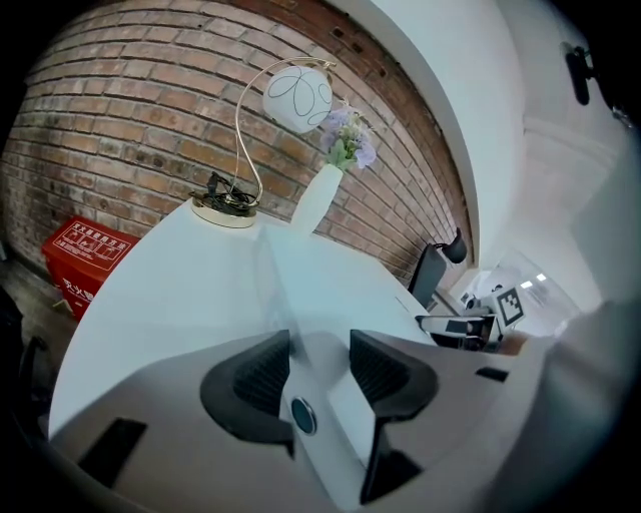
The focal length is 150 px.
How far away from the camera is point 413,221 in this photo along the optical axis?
74.7cm

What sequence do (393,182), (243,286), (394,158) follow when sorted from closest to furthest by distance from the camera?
1. (243,286)
2. (394,158)
3. (393,182)

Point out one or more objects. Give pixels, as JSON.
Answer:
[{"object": "brick wall", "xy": [120, 120]}]

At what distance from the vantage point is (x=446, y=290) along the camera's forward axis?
6.683 ft

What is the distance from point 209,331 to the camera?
116mm

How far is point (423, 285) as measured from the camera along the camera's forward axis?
2.739 feet

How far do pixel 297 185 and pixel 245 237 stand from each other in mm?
259

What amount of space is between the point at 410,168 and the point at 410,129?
0.542ft

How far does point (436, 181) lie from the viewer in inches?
25.22

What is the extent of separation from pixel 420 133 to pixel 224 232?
0.790 meters

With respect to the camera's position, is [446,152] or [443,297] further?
[443,297]

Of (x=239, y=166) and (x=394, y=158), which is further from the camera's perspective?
(x=394, y=158)

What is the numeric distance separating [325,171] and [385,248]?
0.593 meters

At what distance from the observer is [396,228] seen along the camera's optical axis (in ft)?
2.387

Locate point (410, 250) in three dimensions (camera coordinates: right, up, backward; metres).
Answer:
(0.584, 0.035, -0.898)

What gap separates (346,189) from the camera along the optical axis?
0.514 meters

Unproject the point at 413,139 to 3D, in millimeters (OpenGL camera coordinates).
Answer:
(380, 480, -469)

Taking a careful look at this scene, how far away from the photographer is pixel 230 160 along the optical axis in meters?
0.337
